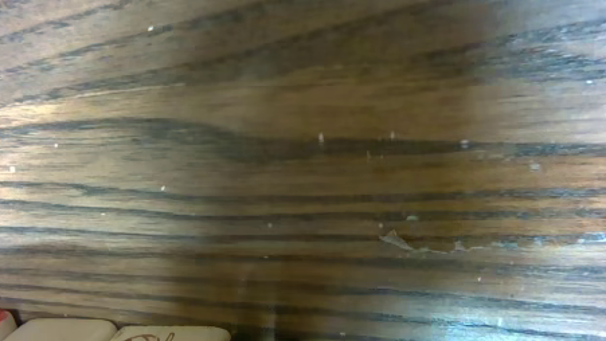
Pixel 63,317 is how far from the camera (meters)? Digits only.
0.105

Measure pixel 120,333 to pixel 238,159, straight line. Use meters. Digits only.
0.054

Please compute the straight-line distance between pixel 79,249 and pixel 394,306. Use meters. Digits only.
0.072

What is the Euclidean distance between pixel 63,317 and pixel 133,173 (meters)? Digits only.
0.048

